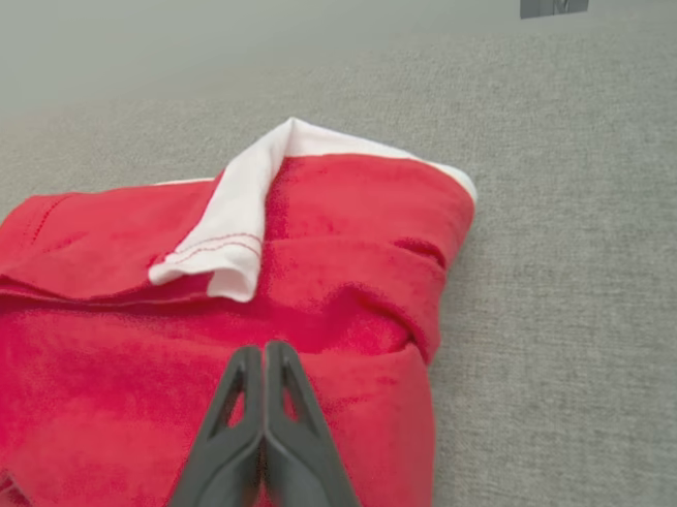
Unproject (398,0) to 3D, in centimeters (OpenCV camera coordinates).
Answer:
(6.2, -27.7, 61.2)

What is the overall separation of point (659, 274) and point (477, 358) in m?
0.060

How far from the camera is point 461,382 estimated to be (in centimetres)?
14.8

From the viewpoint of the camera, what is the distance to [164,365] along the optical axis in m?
0.116

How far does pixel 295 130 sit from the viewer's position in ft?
0.595

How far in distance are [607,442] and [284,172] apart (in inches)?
4.57

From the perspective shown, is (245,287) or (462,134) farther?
(462,134)

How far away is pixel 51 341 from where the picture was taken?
0.411ft

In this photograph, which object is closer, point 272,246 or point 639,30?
point 272,246

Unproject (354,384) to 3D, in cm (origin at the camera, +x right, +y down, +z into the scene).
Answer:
(0.3, 2.9, 11.0)

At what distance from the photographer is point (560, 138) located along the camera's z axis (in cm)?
22.2

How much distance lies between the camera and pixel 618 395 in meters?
0.137

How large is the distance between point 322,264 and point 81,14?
0.736 meters

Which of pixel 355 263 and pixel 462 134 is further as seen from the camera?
pixel 462 134

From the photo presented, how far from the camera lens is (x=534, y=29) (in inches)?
12.37

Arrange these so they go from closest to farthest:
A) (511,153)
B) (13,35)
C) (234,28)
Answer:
(511,153)
(234,28)
(13,35)

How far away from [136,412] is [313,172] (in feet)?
0.301

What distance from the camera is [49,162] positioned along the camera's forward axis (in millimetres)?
334

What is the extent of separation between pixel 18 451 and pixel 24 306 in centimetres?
4.2

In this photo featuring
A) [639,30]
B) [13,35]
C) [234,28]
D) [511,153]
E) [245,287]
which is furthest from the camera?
[13,35]

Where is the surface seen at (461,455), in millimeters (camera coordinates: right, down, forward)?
(32, 53, 133)

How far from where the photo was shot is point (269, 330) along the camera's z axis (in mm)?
124

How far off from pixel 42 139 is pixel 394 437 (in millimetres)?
385
